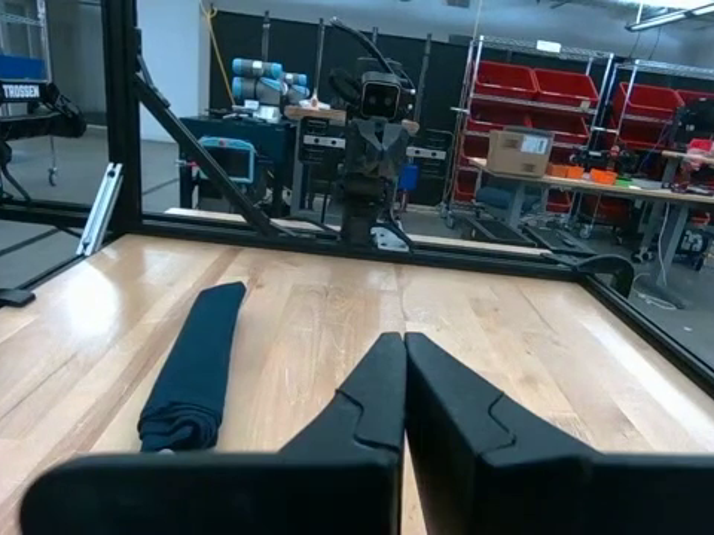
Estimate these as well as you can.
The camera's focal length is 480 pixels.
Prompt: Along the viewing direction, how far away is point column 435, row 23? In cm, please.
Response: 400.6 cm

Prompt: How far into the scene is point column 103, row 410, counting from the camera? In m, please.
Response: 0.345 m

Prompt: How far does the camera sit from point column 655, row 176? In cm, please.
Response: 350.7 cm

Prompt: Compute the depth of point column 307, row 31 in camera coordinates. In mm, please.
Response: 3833 mm

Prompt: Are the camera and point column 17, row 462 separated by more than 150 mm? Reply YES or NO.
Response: YES

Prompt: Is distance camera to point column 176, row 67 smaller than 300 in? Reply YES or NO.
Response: YES

